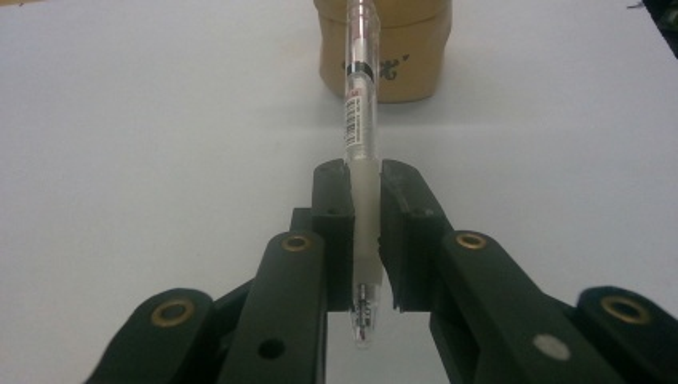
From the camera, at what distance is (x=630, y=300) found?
0.202 ft

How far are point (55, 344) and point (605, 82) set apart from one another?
0.343m

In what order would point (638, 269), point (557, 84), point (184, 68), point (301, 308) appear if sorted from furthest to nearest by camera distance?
point (184, 68)
point (557, 84)
point (638, 269)
point (301, 308)

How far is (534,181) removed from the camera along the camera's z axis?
18.2 centimetres

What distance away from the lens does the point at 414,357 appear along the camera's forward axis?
0.149m

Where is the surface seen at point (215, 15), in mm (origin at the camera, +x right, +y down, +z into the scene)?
(-115, -167, 323)

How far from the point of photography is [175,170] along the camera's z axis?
230 millimetres

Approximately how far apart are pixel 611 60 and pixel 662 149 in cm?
7.1

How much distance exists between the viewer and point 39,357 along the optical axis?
0.582 feet

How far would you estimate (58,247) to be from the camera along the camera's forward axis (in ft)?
0.699

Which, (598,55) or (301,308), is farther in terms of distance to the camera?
(598,55)

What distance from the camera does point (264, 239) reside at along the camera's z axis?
0.192m

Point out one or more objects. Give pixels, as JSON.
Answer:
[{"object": "clear plastic pen", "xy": [357, 120]}, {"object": "wooden cup", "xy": [381, 50]}]

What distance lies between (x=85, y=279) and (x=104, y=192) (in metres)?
0.061

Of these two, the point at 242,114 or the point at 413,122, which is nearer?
the point at 413,122

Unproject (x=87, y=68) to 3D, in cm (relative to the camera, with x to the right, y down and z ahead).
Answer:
(-22.9, -11.4, 31.5)

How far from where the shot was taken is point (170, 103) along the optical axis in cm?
26.8

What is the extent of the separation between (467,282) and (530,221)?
13.0 centimetres
